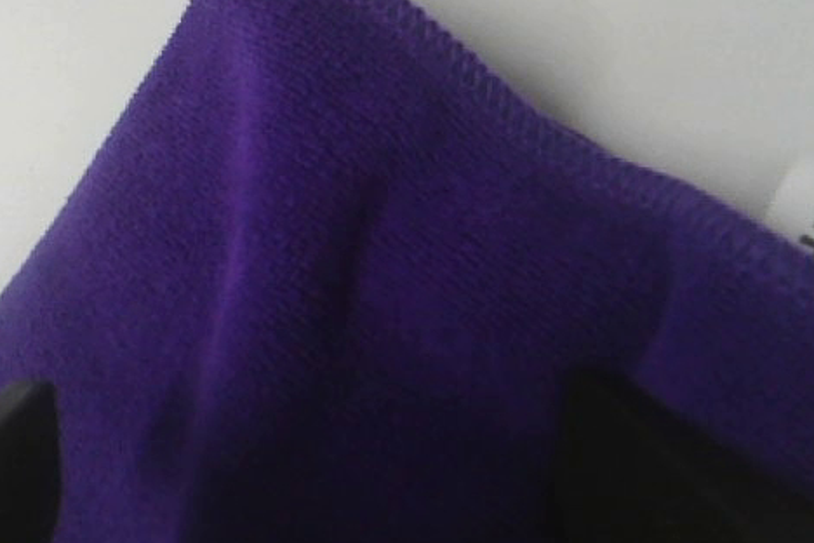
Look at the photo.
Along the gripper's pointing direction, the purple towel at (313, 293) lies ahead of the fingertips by 0.013 metres.
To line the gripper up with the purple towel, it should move 0.001 metres right and 0.016 metres up.
